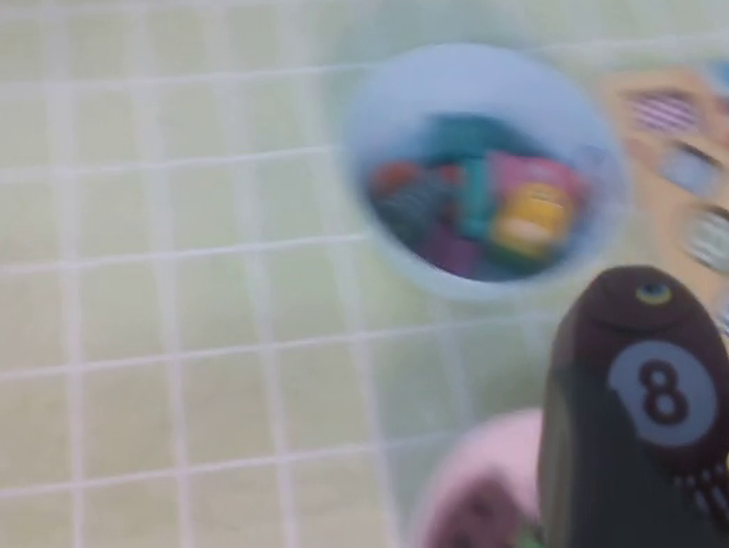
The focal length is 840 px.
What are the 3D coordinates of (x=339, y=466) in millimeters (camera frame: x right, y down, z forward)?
(-10, 79, 348)

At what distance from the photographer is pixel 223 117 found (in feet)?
1.367

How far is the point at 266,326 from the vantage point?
0.371 meters

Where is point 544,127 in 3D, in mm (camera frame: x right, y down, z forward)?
(85, -69, 398)

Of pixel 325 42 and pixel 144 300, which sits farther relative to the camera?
pixel 325 42

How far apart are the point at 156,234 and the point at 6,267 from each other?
0.215ft

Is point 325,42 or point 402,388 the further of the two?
point 325,42

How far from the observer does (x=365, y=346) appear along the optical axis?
14.64 inches

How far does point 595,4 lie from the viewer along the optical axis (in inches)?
18.80

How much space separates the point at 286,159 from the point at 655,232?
18.4cm

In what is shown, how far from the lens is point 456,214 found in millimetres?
385

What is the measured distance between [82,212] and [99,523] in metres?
0.140

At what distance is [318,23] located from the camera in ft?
1.473

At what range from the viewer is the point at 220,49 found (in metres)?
0.434

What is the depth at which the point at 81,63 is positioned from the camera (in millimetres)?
422

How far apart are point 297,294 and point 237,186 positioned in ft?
0.208

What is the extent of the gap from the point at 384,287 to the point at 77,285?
0.136 metres

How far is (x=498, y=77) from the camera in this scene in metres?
0.394

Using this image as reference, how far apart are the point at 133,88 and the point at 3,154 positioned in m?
0.069

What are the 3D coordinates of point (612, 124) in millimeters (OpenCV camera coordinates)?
(130, -78, 443)
